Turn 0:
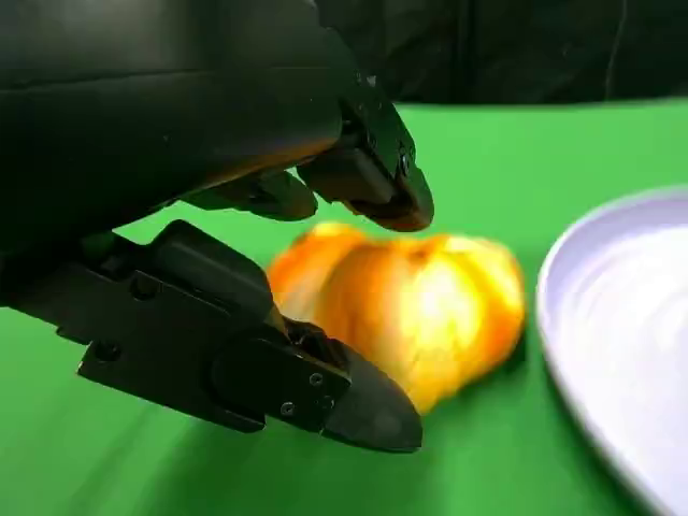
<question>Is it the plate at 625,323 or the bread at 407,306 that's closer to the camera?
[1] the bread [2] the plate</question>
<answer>[1]</answer>
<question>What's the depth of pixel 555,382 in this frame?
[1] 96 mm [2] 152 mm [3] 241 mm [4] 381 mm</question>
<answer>[2]</answer>
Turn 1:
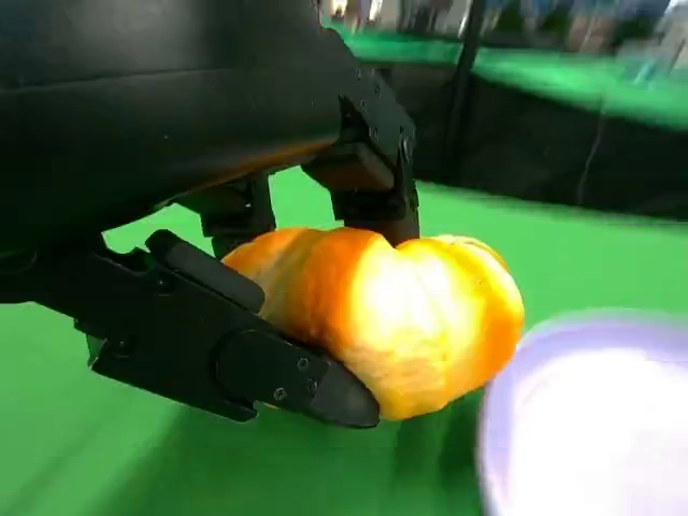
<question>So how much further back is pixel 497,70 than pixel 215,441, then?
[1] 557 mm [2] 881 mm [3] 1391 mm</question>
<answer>[1]</answer>
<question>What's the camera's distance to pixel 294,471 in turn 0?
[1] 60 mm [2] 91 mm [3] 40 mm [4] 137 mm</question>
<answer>[4]</answer>
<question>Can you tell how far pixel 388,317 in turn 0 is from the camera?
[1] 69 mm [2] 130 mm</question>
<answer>[2]</answer>
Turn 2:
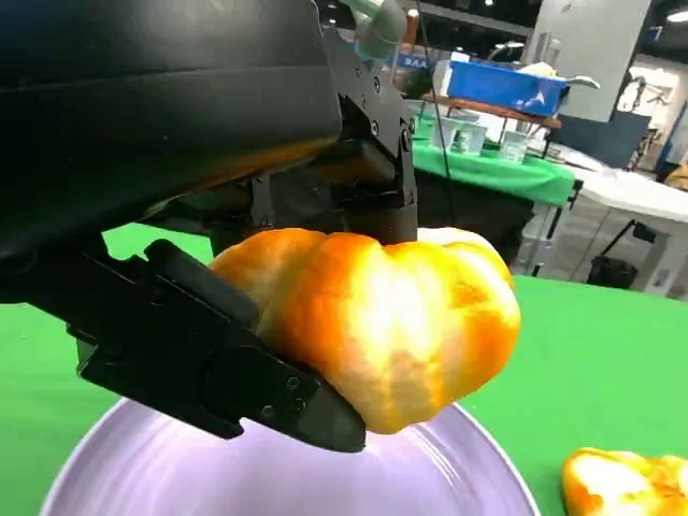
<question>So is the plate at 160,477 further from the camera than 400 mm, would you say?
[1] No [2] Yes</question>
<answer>[1]</answer>
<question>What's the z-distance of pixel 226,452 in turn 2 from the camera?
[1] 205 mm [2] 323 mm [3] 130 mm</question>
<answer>[1]</answer>
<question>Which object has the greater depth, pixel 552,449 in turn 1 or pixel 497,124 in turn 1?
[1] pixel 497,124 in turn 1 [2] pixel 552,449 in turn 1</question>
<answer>[1]</answer>
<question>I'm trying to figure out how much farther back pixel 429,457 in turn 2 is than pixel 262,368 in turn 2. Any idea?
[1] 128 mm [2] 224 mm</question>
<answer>[1]</answer>
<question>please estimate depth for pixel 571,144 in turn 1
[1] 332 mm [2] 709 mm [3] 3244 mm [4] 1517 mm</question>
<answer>[2]</answer>
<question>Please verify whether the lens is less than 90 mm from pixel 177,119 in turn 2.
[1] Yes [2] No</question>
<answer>[1]</answer>
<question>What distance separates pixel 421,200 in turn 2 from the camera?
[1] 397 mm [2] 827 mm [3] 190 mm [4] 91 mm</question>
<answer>[2]</answer>
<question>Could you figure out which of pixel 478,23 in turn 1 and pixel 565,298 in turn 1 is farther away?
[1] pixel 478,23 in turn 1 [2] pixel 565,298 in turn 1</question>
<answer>[1]</answer>
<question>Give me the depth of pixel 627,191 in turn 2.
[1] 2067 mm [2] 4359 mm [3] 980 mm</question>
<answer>[3]</answer>
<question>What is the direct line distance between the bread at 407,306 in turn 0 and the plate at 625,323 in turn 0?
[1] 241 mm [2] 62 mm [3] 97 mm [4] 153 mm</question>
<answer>[3]</answer>
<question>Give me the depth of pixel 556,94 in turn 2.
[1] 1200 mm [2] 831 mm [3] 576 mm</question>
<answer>[2]</answer>
